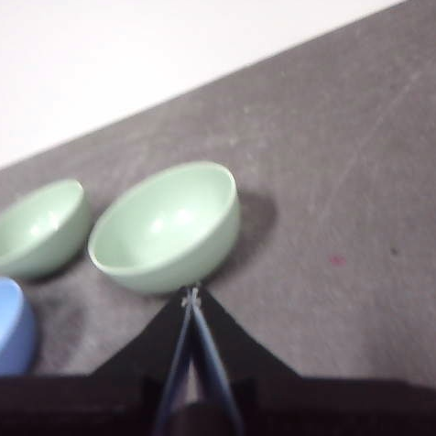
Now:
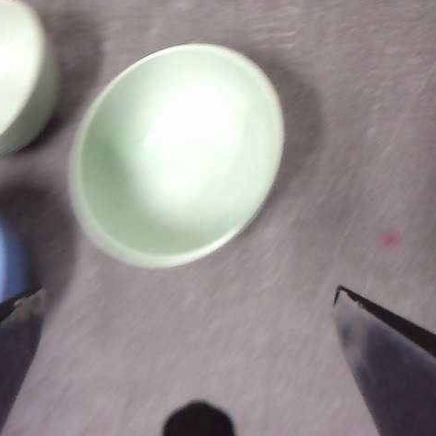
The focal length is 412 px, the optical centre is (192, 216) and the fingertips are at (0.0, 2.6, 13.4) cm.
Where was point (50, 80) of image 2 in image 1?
[82, 219]
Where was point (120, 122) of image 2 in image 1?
[127, 229]
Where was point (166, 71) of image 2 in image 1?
[161, 192]
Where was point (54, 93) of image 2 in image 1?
[83, 232]
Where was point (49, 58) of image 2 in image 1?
[84, 204]
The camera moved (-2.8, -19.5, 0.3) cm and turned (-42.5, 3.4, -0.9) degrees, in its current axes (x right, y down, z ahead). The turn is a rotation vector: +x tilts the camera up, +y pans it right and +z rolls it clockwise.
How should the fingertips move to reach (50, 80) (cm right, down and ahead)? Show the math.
In image 1: (82, 219)
Lens distortion: small
With the camera's turn undone = (82, 219) rotated by (42.5, -3.4, 0.9) degrees = (13, -164)
Shift in y = -164 − 80 = -244 px
Pixels from centre = -164 − 216 = -380 px
Depth = (focal length × move down − pixels from centre × move ahead) ÷ shift = (412 × (-19.5) − (-380) × 0.3) ÷ (-244) = (-8034 − (-114)) ÷ (-244) = -7920 ÷ (-244) = 32.5 cm
Right of the camera = (x − centre x) × depth ÷ focal length = (50 − 192) × 32.5 ÷ 412 = -11.2 cm
Down from the camera = (y − centre y) × depth ÷ focal length = (80 − 216) × 32.5 ÷ 412 = -10.7 cm
From the fingertips = (right, down, depth) − fingertips = (-11.2, -10.7, 32.5) − (0.0, 2.6, 13.4) = (-11.2, -13.3, 19.1) cm
Would the fingertips close on that exact spot? no
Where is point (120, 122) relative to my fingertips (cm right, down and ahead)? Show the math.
In image 1: (127, 229)
Lens distortion: small
With the camera's turn undone = (127, 229) rotated by (42.5, -3.4, 0.9) degrees = (78, -143)
Shift in y = -143 − 122 = -265 px
Pixels from centre = -143 − 216 = -359 px
Depth = (focal length × move down − pixels from centre × move ahead) ÷ shift = (412 × (-19.5) − (-359) × 0.3) ÷ (-265) = (-8034 − (-107.7)) ÷ (-265) = -7926.3 ÷ (-265) = 29.9 cm
Right of the camera = (x − centre x) × depth ÷ focal length = (120 − 192) × 29.9 ÷ 412 = -5.2 cm
Down from the camera = (y − centre y) × depth ÷ focal length = (122 − 216) × 29.9 ÷ 412 = -6.8 cm
From the fingertips = (right, down, depth) − fingertips = (-5.2, -6.8, 29.9) − (0.0, 2.6, 13.4) = (-5.2, -9.4, 16.5) cm
Would the fingertips close on that exact spot? no
